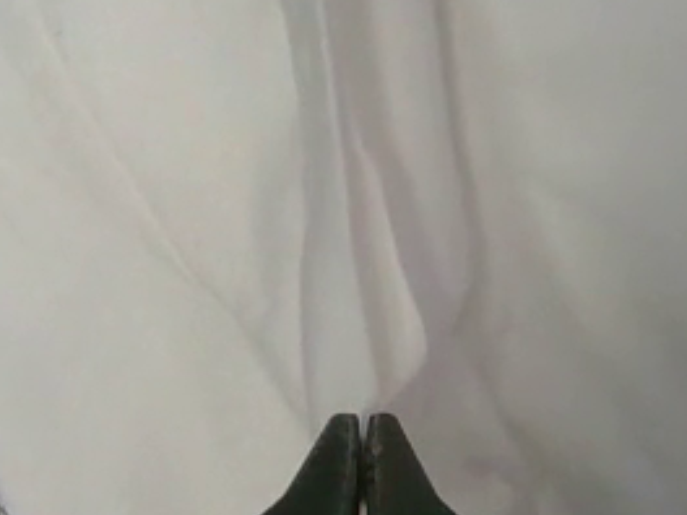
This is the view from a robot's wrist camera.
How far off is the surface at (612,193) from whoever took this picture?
0.190 m

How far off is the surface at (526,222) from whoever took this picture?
0.195 m

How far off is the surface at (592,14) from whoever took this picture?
0.198 m

